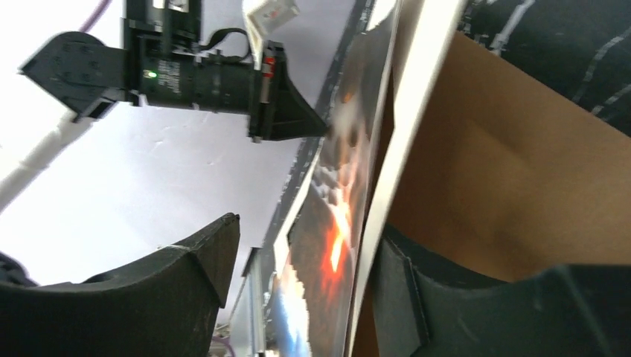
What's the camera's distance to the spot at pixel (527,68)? 16 cm
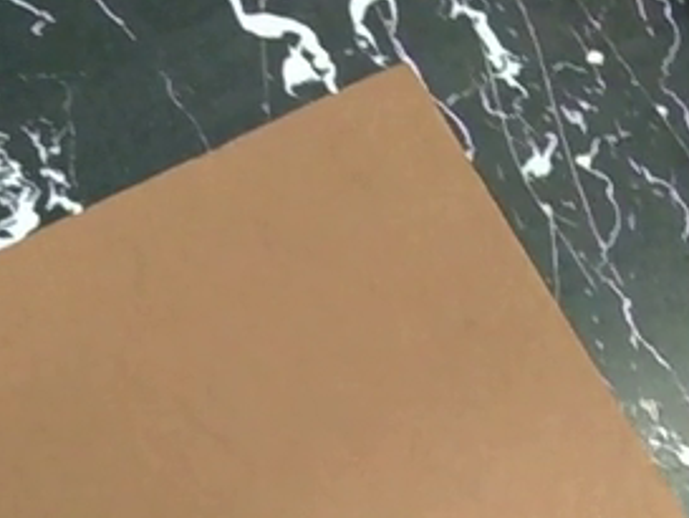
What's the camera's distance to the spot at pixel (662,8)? 48 cm
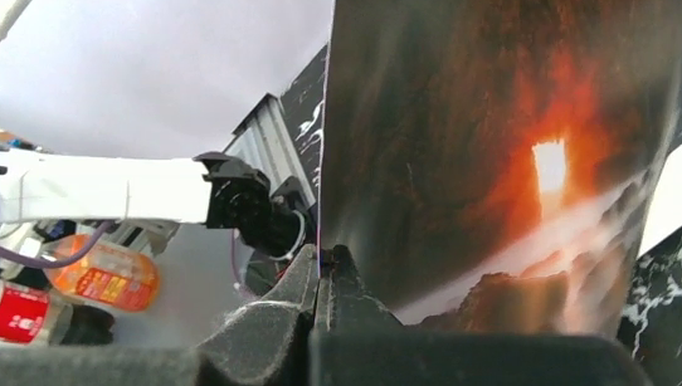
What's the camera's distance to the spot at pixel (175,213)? 57 cm
